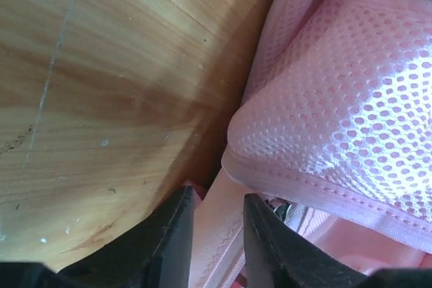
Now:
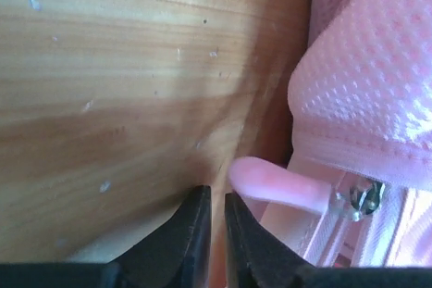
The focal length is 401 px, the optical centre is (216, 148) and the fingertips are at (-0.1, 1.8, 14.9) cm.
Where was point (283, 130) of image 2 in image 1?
[215, 150]
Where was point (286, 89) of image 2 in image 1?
[228, 121]
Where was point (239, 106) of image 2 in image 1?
[197, 115]
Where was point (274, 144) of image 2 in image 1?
[207, 159]
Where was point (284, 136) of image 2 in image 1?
[214, 155]
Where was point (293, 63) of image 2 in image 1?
[237, 97]
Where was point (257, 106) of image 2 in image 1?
[207, 122]
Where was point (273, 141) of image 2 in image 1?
[207, 156]
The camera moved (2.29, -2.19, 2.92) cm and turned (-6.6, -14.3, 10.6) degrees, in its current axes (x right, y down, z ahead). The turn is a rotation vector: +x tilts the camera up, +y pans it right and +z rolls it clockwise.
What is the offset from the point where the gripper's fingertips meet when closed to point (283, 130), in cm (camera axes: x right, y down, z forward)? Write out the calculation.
Same point in image 1: (215, 150)
Lens distortion: small
Without the rotation = (215, 150) rotated by (6.6, 14.3, -10.6) degrees = (313, 94)
Shift in y = 94 - 130 = -36 px
Pixels from centre = 94 - 148 = -54 px
Depth = (focal length · move down - pixels from centre · move ahead) / shift = (401 · (-2.19) - (-54) · 2.92) / (-36) = (-878.19 - (-157.68)) / (-36) = -720.51 / (-36) = 20.0 cm
Right of the camera = (x - centre x) · depth / focal length = (283 - 216) · 20.0 / 401 = 3.3 cm
Down from the camera = (y - centre y) · depth / focal length = (130 - 148) · 20.0 / 401 = -0.9 cm
Offset = (right, down, depth) - fingertips = (3.3, -0.9, 20.0) - (-0.1, 1.8, 14.9) = (3.4, -2.7, 5.1) cm
Is that point where the fingertips would close? no
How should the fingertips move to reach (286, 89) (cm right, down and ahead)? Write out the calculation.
Same point in image 1: (228, 121)
Lens distortion: small
Without the rotation = (228, 121) rotated by (6.6, 14.3, -10.6) degrees = (322, 61)
Shift in x = 322 - 286 = 36 px
Pixels from centre = 322 - 216 = 106 px
Depth = (focal length · move right - pixels from centre · move ahead) / shift = (401 · 2.29 - 106 · 2.92) / 36 = (918.29 - 309.52) / 36 = 608.77 / 36 = 16.9 cm
Right of the camera = (x - centre x) · depth / focal length = (286 - 216) · 16.9 / 401 = 3.0 cm
Down from the camera = (y - centre y) · depth / focal length = (89 - 148) · 16.9 / 401 = -2.5 cm
Offset = (right, down, depth) - fingertips = (3.0, -2.5, 16.9) - (-0.1, 1.8, 14.9) = (3.1, -4.3, 2.0) cm
Is that point where the fingertips would close? no
